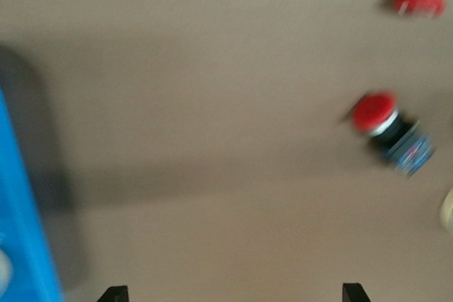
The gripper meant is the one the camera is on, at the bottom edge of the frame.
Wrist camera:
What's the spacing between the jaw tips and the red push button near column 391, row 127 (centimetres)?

20.9 centimetres in a straight line.

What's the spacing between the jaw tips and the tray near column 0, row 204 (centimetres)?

22.6 centimetres in a straight line.

